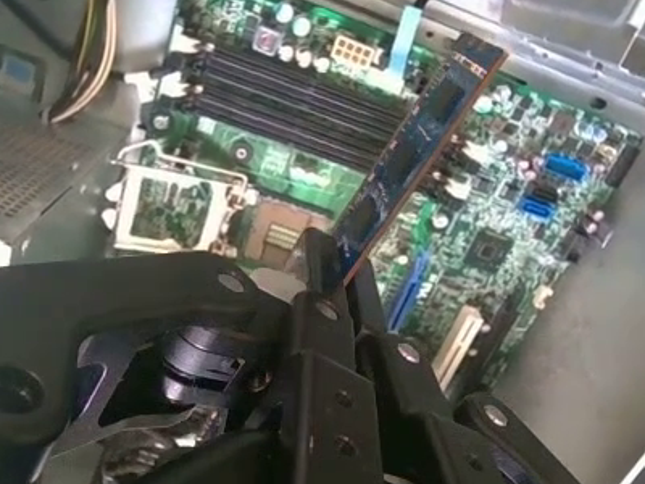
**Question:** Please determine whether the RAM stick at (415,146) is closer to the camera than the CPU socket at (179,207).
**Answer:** Yes

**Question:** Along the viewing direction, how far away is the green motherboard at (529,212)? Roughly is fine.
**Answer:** 345 mm

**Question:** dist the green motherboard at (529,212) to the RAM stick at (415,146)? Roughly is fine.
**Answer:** 220 mm

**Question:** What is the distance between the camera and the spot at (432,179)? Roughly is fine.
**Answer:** 338 mm

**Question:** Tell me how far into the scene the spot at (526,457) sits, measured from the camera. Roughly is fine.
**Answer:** 105 mm

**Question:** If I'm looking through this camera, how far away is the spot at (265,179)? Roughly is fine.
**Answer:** 344 mm

